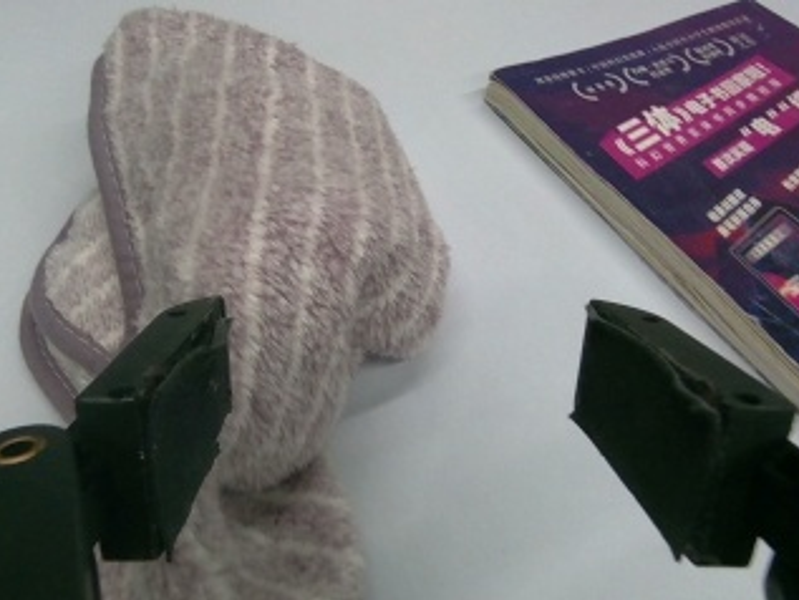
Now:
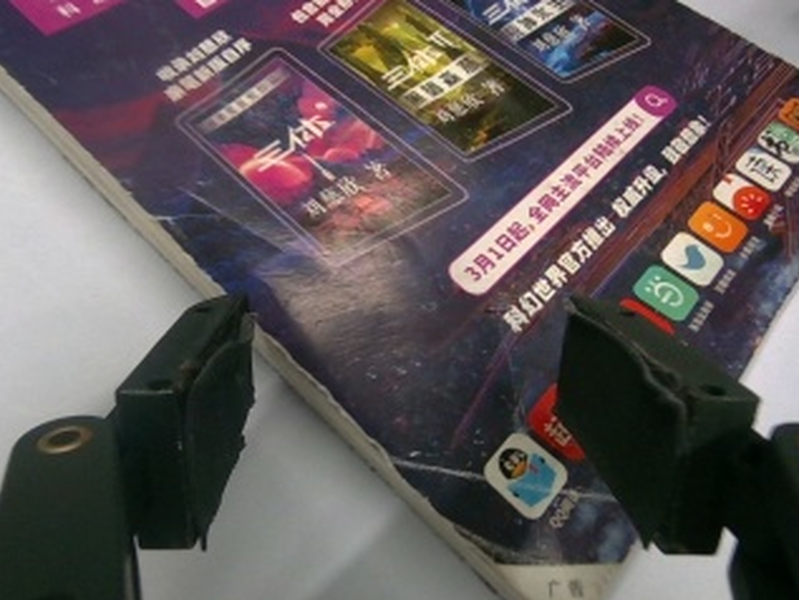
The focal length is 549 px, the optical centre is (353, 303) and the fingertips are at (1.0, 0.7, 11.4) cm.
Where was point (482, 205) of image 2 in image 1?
out of view
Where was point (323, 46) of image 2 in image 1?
out of view
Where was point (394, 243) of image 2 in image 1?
out of view
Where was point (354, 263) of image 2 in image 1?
out of view
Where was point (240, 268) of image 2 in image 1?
out of view
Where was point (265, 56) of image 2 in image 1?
[772, 212]
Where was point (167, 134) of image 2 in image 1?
[728, 260]
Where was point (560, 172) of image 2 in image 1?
out of view
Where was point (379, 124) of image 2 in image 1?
out of view
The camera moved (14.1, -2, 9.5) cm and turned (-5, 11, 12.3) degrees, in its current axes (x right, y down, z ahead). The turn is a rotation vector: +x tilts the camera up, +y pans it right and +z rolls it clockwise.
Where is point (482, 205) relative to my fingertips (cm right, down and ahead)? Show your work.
Match in image 1: out of view, so can't triangulate
Depth: about 13.7 cm
Right of the camera = (x - centre x) * depth / focal length = (482 - 353) * 13.7 / 549 = 3.2 cm
Down from the camera = (y - centre y) * depth / focal length = (205 - 303) * 13.7 / 549 = -2.4 cm
From the fingertips = (right, down, depth) - fingertips = (3.2, -2.4, 13.7) - (1.0, 0.7, 11.4) = (2.2, -3.1, 2.3) cm
Is that point where the fingertips would close? no
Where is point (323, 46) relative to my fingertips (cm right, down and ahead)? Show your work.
Match in image 1: out of view, so can't triangulate
Depth: about 16.0 cm
Right of the camera = (x - centre x) * depth / focal length = (323 - 353) * 16.0 / 549 = -0.9 cm
Down from the camera = (y - centre y) * depth / focal length = (46 - 303) * 16.0 / 549 = -7.5 cm
From the fingertips = (right, down, depth) - fingertips = (-0.9, -7.5, 16.0) - (1.0, 0.7, 11.4) = (-1.9, -8.2, 4.6) cm
Is that point where the fingertips would close? no
